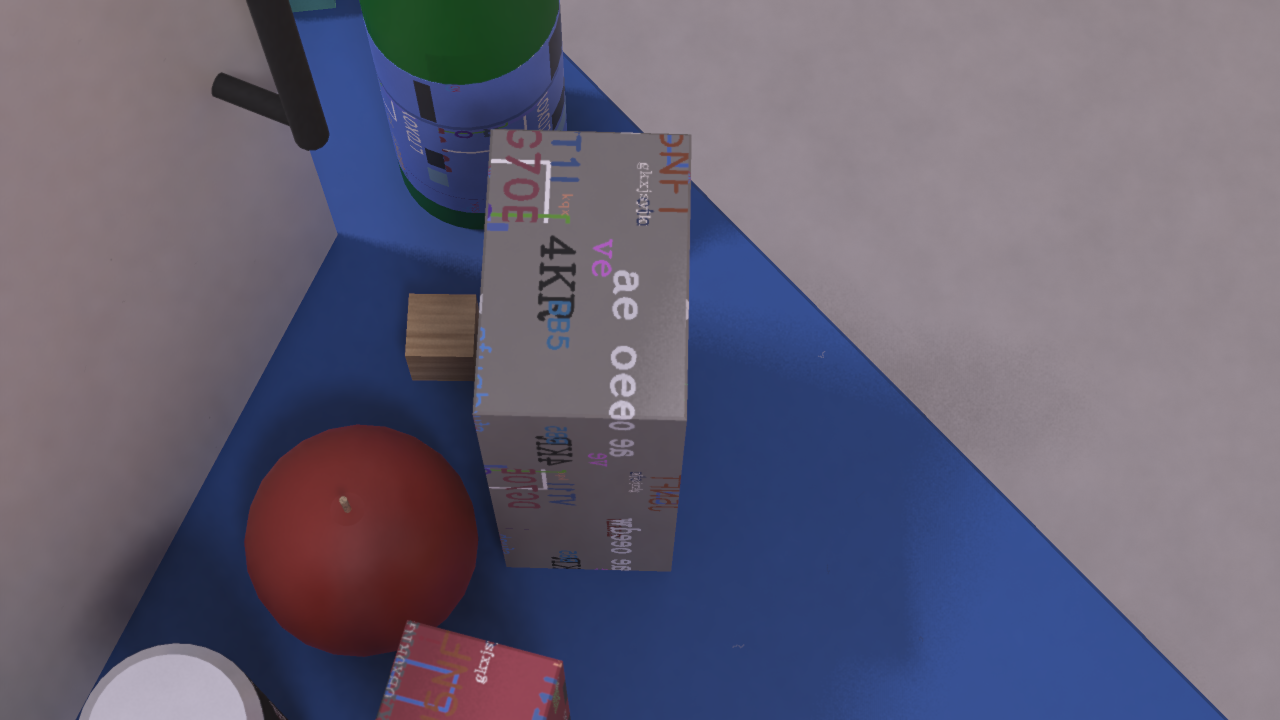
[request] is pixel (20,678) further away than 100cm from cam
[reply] no
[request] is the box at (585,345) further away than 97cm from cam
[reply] no
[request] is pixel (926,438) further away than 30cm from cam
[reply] yes
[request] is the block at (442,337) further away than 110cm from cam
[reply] no
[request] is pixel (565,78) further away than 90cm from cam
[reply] no
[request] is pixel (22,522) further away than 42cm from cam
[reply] yes
